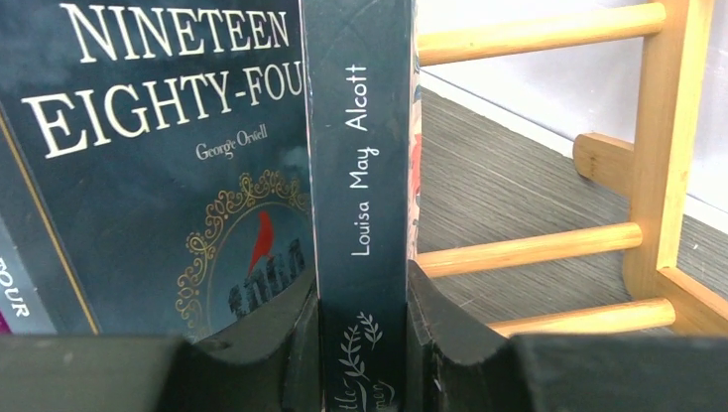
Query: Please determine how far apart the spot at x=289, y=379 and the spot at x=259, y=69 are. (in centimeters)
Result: 10.9 centimetres
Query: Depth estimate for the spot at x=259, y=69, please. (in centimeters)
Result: 14.8 centimetres
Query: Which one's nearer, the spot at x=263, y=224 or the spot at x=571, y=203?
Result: The spot at x=263, y=224
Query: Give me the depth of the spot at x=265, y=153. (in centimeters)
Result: 15.0 centimetres
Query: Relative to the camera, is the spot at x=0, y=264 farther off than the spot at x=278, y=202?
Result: No
